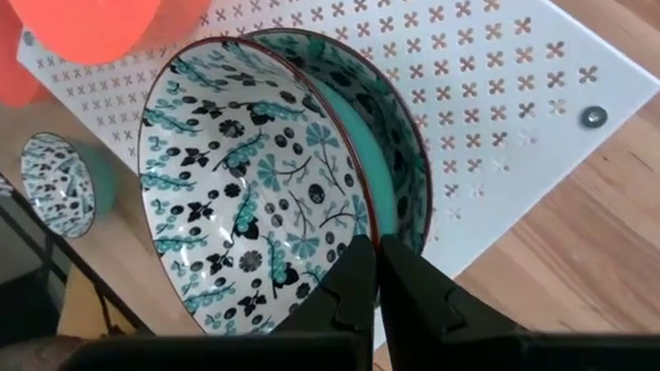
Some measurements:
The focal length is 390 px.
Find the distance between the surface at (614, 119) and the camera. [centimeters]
Roughly 15.0 cm.
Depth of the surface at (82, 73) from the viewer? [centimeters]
Roughly 27.1 cm.
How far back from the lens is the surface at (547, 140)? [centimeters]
Roughly 16.1 cm.
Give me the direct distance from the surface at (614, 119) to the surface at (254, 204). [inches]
Roughly 6.2 in.
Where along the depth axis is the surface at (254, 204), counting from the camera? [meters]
Roughly 0.186 m.
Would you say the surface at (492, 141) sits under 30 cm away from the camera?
Yes.
